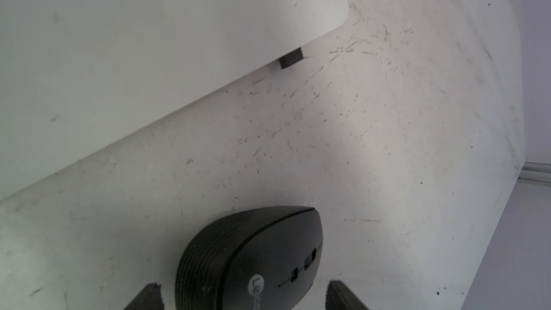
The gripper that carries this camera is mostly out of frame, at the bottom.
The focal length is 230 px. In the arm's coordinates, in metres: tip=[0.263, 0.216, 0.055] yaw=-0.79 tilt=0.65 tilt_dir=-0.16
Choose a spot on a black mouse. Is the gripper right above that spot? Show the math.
Black mouse: pixel (249, 275)
Going straight down, the gripper lands at: (235, 286)
Error right in the picture: about 0.008 m
Error up in the picture: about 0.002 m
Picture right, in the arm's axes = (cos(yaw), sin(yaw)) = (cos(-0.79), sin(-0.79)) = (0.704, -0.710)
Picture up, in the arm's axes = (-sin(yaw), cos(yaw)) = (0.710, 0.704)
Move = error right * picture right + error up * picture up = 0.008 * (0.704, -0.710) + 0.002 * (0.710, 0.704) = (0.007, -0.004) m
Target = tip + move = (0.263, 0.216) + (0.007, -0.004) = (0.270, 0.212) m
Length of the move = sqrt(0.007^2 + (-0.004)^2) = 0.008 m
Lined up (within 0.02 m)? 0.008 < 0.02, so yes
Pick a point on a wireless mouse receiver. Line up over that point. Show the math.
Wireless mouse receiver: pixel (290, 58)
Going straight down, the gripper lands at: (235, 286)
Error right in the picture: about 0.045 m
Error up in the picture: about 0.101 m
Picture right, in the arm's axes = (cos(yaw), sin(yaw)) = (cos(-0.79), sin(-0.79)) = (0.704, -0.710)
Picture up, in the arm's axes = (-sin(yaw), cos(yaw)) = (0.710, 0.704)
Move = error right * picture right + error up * picture up = 0.045 * (0.704, -0.710) + 0.101 * (0.710, 0.704) = (0.103, 0.039) m
Target = tip + move = (0.263, 0.216) + (0.103, 0.039) = (0.366, 0.255) m
Length of the move = sqrt(0.103^2 + 0.039^2) = 0.110 m
Already lined up (within 0.02 m)? 0.110 >= 0.02, so no
